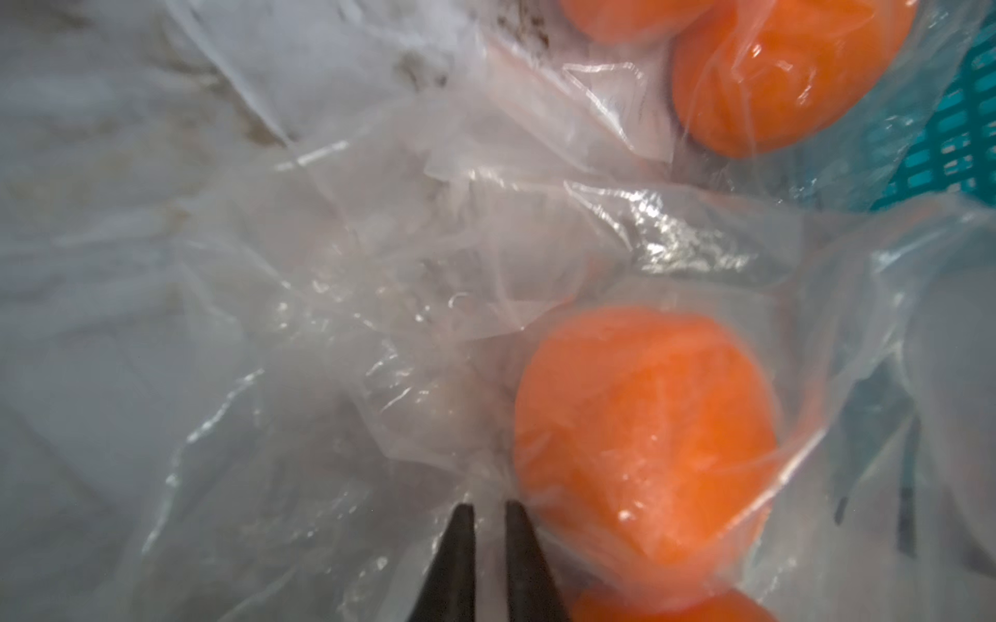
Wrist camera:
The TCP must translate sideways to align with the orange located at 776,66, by 9.8 centimeters right.
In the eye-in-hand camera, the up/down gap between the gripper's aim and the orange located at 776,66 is 10.8 centimeters up.
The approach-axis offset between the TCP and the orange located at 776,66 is 8.3 centimeters.
